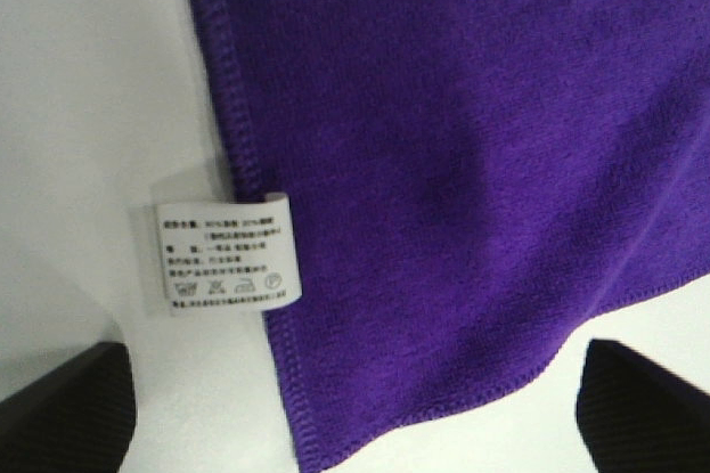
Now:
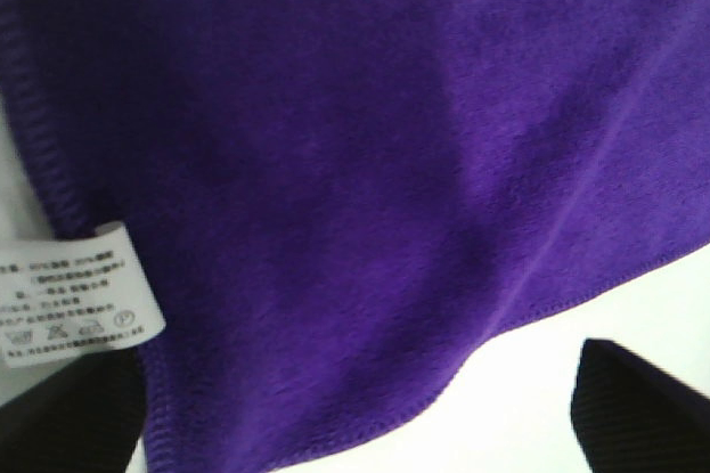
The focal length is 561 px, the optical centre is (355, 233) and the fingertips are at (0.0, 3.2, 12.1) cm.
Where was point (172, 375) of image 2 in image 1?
[300, 338]
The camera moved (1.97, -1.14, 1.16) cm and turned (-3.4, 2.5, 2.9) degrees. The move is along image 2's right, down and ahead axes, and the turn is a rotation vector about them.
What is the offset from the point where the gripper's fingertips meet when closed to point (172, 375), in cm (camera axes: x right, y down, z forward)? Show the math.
In image 1: (300, 338)
Lens distortion: small
With the camera's turn undone = (300, 338) rotated by (3.4, -2.5, -2.9) degrees = (280, 308)
Shift in x = 280 - 172 = 108 px
Pixels from centre = 280 - 355 = -75 px
Depth = (focal length × move right - pixels from centre × move ahead) / shift = (561 × 1.97 - (-75) × 1.16) / 108 = (1105.17 - (-87)) / 108 = 1192.17 / 108 = 11.0 cm
Right of the camera = (x - centre x) × depth / focal length = (172 - 355) × 11.0 / 561 = -3.6 cm
Down from the camera = (y - centre y) × depth / focal length = (375 - 233) × 11.0 / 561 = 2.8 cm
Offset = (right, down, depth) - fingertips = (-3.6, 2.8, 11.0) - (0.0, 3.2, 12.1) = (-3.6, -0.4, -1.1) cm
Between the fingers? maybe
